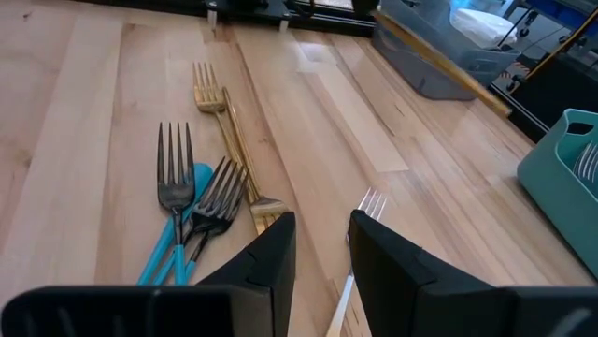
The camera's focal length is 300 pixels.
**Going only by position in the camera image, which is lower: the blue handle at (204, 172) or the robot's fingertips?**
In the camera image, the robot's fingertips appear lower than the blue handle at (204, 172).

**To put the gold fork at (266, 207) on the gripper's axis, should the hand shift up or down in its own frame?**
In the gripper's frame, pointing straight at the gold fork at (266, 207) requires the gripper to move down.

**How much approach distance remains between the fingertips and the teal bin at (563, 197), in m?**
Measured along the approach axis, the fingertips are short of the teal bin at (563, 197) by 0.168 m.

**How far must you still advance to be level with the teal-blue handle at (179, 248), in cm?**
Only counting the approach direction, the teal-blue handle at (179, 248) is forward of the fingertip plane by 6.0 cm.

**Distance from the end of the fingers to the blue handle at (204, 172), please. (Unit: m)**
The distance separating the blue handle at (204, 172) from the fingertips is 0.154 m.

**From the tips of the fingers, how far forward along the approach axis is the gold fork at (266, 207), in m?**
The remaining forward travel before the fingers are even with the gold fork at (266, 207) is 0.109 m.

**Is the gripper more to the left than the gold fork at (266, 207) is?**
No

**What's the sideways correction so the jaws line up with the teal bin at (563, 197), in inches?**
Lining my fingers up with the teal bin at (563, 197) takes a sideways move of 9.7 in to the right.

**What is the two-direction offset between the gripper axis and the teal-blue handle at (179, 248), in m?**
To line the gripper up with the teal-blue handle at (179, 248) in its own frame, it should move 0.083 m to the left and 0.054 m down.

